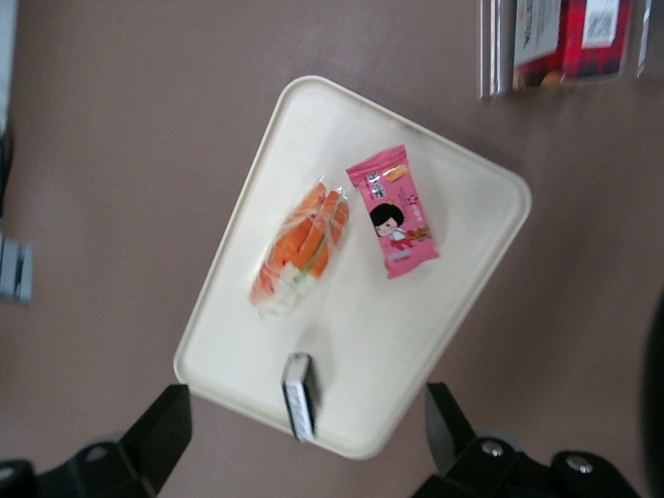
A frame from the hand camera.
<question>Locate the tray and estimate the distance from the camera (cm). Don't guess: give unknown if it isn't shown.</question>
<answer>(436, 301), 43 centimetres</answer>
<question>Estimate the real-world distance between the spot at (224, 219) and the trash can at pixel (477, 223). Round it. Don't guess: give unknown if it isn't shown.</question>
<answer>unknown</answer>
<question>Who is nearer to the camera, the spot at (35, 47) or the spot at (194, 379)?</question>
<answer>the spot at (35, 47)</answer>
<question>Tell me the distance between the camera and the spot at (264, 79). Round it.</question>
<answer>38 centimetres</answer>
